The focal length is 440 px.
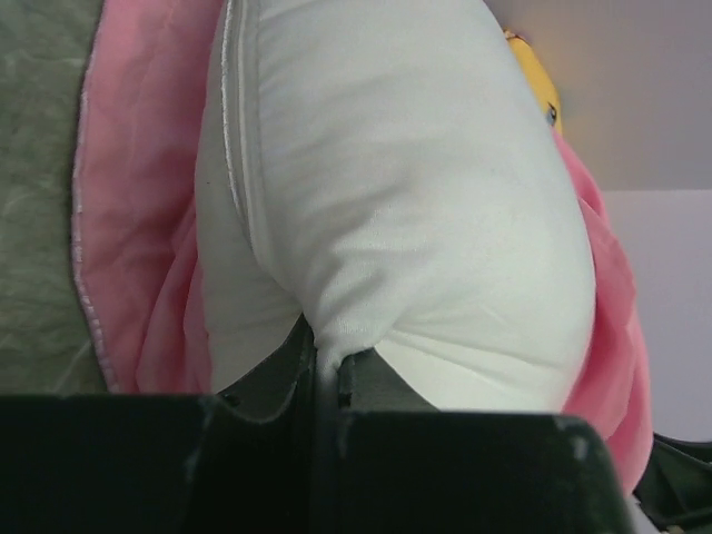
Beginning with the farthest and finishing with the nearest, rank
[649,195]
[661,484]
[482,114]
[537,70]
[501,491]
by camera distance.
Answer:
[649,195] > [537,70] > [661,484] > [482,114] > [501,491]

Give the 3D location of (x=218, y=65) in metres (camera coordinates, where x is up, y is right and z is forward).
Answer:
(0.069, -0.046, 0.146)

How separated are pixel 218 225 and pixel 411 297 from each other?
69mm

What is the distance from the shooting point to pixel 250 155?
0.448 ft

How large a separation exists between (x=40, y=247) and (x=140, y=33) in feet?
0.41

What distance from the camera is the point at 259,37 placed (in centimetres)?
14.6

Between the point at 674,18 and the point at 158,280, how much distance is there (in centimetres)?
63.0

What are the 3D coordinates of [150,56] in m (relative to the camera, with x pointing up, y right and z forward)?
(0.118, -0.113, 0.238)

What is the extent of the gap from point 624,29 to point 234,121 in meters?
0.60

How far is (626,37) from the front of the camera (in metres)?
0.55

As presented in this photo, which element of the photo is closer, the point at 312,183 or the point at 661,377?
the point at 312,183

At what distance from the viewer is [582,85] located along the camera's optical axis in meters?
0.64

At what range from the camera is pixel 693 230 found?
0.80 metres

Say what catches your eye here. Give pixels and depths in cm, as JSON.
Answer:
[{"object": "pillowcase", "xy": [145, 221], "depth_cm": 24.3}]

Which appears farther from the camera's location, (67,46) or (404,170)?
(67,46)

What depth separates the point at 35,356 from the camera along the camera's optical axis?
210 mm

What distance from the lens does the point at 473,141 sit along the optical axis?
154 mm

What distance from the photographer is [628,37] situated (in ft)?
1.79
